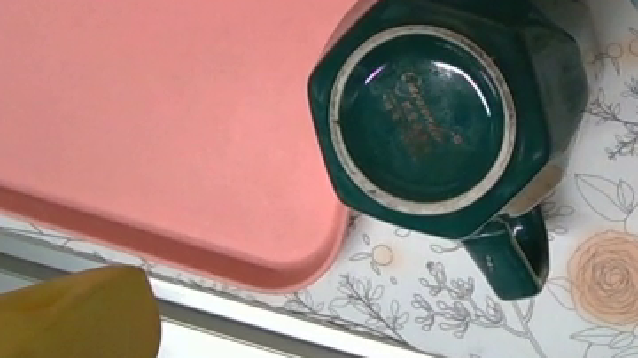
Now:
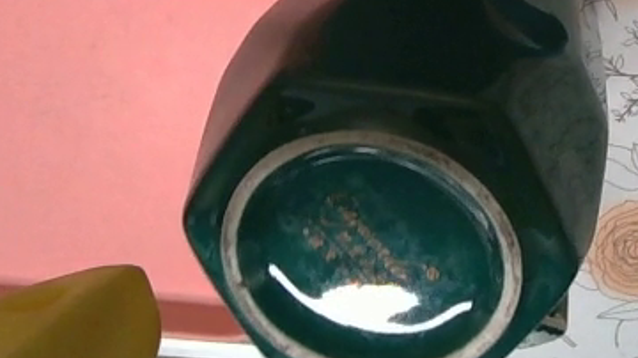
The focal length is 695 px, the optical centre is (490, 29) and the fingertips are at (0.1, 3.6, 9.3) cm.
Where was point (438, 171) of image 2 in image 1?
[476, 60]
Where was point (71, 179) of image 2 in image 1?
[177, 135]
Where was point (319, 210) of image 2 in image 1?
[396, 82]
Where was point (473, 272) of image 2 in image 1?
[484, 140]
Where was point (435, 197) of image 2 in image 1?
[469, 82]
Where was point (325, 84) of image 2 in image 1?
[418, 1]
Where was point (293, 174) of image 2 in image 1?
[387, 52]
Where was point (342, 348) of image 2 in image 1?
[389, 184]
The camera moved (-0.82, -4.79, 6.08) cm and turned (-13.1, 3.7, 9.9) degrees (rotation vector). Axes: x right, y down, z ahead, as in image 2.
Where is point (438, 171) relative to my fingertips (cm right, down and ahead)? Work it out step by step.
In image 1: (476, 60)
Lens distortion: small
Corrected for the turn = (476, 60) rotated by (13.1, -3.7, -9.9) degrees = (422, -94)
Disparity in y = -94 - 171 = -265 px
Pixels from centre = -94 - 29 = -123 px
Depth = (focal length * move down - pixels from centre * move ahead) / disparity = (695 * (-4.79) - (-123) * 6.08) / (-265) = (-3329.05 - (-747.84)) / (-265) = -2581.21 / (-265) = 9.7 cm
Right of the camera = (x - centre x) * depth / focal length = (438 - 490) * 9.7 / 695 = -0.7 cm
Down from the camera = (y - centre y) * depth / focal length = (171 - 29) * 9.7 / 695 = 2.0 cm
Offset = (right, down, depth) - fingertips = (-0.7, 2.0, 9.7) - (0.1, 3.6, 9.3) = (-0.8, -1.6, 0.4) cm
If I closed now, would that point be between the fingertips? maybe
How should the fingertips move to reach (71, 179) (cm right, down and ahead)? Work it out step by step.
In image 1: (177, 135)
Lens distortion: small
Corrected for the turn = (177, 135) rotated by (13.1, -3.7, -9.9) degrees = (137, 34)
Disparity in y = 34 - 179 = -145 px
Pixels from centre = 34 - 29 = 5 px
Depth = (focal length * move down - pixels from centre * move ahead) / disparity = (695 * (-4.79) - 5 * 6.08) / (-145) = (-3329.05 - 30.4) / (-145) = -3359.45 / (-145) = 23.2 cm
Right of the camera ~ -14.2 cm
Down from the camera ~ 5.1 cm
Offset = (right, down, depth) - fingertips = (-14.2, 5.1, 23.2) - (0.1, 3.6, 9.3) = (-14.3, 1.5, 13.9) cm
If I closed now, would that point be between the fingertips? no
